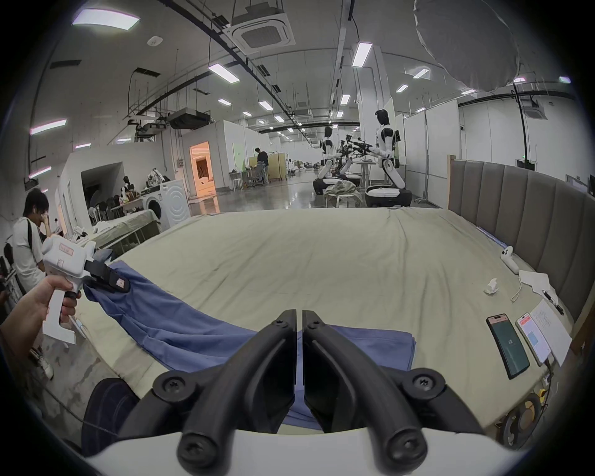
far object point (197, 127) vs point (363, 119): Point (197, 127).
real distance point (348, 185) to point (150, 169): 6.38 meters.
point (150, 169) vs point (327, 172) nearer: Point (327, 172).
